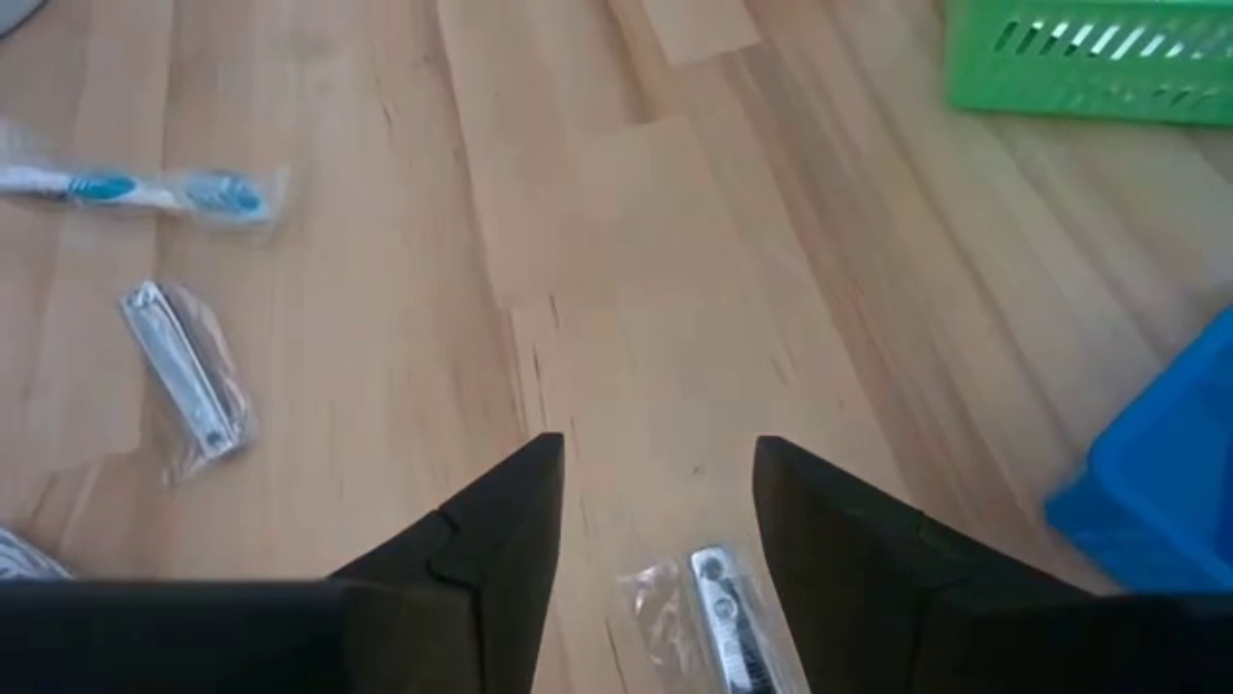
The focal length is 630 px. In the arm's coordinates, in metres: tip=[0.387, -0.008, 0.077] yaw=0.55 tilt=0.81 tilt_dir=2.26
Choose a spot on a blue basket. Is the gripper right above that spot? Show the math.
Blue basket: at (1141, 511)
Where the gripper would land: (691, 535)
Gap right in the picture ≈ 0.092 m
Gap up in the picture ≈ -0.006 m (as if seen from straight overhead; perspective puts the point's pixel above the landing spot)
Picture right, in the arm's axes = (cos(yaw), sin(yaw)) = (cos(0.55), sin(0.55)) = (0.853, 0.523)
Picture up, in the arm's axes = (-sin(yaw), cos(yaw)) = (-0.523, 0.853)
Move = gap right × picture right + gap up × picture up = 0.092 × (0.853, 0.523) + (-0.006) × (-0.523, 0.853) = (0.082, 0.043) m
Goal = tip + move = (0.387, -0.008) + (0.082, 0.043) = (0.469, 0.035) m
Length of the move = √(0.082² + 0.043²) = 0.093 m
Lined up (within 0.02 m)? 0.093 ≥ 0.02, so no
